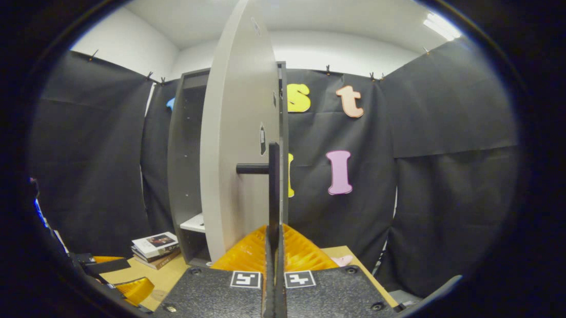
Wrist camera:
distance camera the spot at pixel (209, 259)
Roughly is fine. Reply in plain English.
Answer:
The photo places the spot at pixel (209, 259) at a depth of 0.48 metres.
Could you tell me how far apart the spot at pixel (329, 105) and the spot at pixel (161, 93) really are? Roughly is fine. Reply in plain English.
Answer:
The distance from the spot at pixel (329, 105) to the spot at pixel (161, 93) is 1.25 metres.
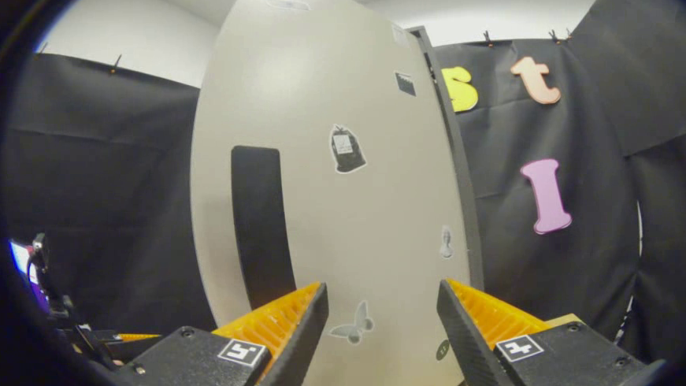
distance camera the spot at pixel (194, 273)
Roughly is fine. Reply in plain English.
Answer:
The photo places the spot at pixel (194, 273) at a depth of 0.89 metres.
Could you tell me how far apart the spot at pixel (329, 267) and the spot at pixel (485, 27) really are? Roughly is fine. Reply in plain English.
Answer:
The distance from the spot at pixel (329, 267) to the spot at pixel (485, 27) is 1.33 metres.
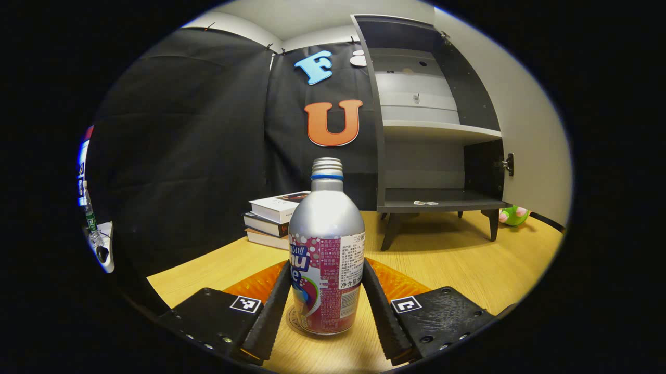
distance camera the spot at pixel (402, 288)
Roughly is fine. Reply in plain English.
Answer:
The photo places the spot at pixel (402, 288) at a depth of 0.08 metres.
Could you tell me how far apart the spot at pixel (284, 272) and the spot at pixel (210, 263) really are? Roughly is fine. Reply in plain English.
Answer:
The distance from the spot at pixel (284, 272) to the spot at pixel (210, 263) is 0.34 metres.
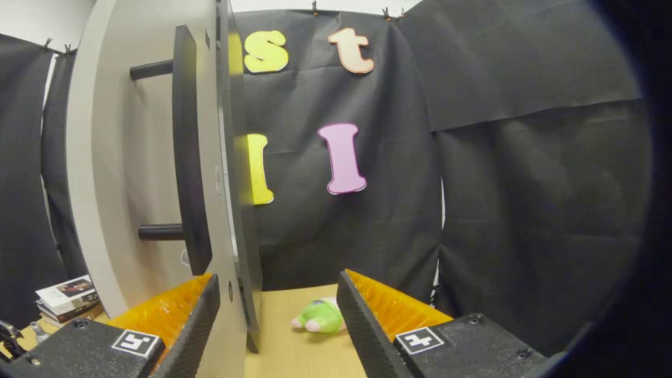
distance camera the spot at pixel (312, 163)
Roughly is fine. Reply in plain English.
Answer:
The photo places the spot at pixel (312, 163) at a depth of 0.92 metres.
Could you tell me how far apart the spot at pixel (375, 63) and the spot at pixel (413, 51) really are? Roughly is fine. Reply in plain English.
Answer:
The distance from the spot at pixel (375, 63) to the spot at pixel (413, 51) is 0.20 metres.
